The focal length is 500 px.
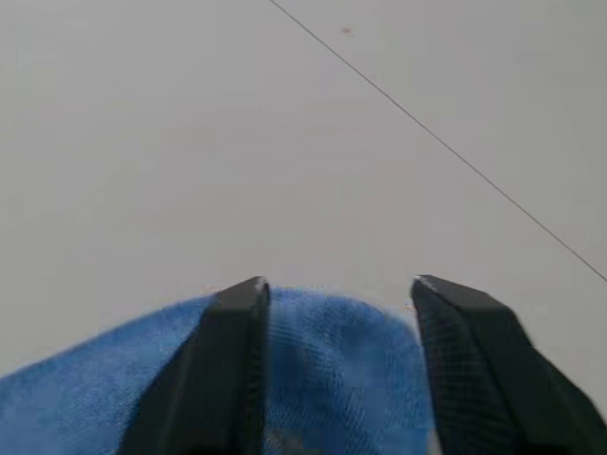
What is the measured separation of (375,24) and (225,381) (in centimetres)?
20.0

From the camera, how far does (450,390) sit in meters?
0.078

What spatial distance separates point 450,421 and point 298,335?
0.039 metres

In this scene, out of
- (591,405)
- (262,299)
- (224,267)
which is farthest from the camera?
(224,267)

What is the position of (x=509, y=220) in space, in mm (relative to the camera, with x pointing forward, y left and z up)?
(156, -65, 2)

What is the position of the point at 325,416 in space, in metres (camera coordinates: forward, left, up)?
(0.099, -0.004, -0.038)

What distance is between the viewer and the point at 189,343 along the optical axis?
0.236 ft

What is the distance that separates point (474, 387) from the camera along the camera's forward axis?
6.9cm

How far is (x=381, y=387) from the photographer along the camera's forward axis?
0.346ft

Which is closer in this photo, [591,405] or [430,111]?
[591,405]

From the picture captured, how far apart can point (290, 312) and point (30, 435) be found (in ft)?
0.197

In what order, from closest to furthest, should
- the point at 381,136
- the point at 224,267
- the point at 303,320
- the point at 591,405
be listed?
the point at 591,405 → the point at 303,320 → the point at 224,267 → the point at 381,136

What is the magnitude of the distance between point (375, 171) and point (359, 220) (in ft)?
0.075

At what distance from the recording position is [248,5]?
234 mm

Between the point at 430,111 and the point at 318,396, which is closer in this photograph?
the point at 318,396

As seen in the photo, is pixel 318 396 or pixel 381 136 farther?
pixel 381 136

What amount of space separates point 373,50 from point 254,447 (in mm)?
183

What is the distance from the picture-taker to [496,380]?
0.210 feet

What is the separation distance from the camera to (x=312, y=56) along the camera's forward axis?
8.21 inches

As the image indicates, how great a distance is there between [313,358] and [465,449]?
0.039m

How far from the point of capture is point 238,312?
7.7 cm

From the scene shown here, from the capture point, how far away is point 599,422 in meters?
0.062

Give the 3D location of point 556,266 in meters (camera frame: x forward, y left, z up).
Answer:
(0.146, -0.075, -0.012)
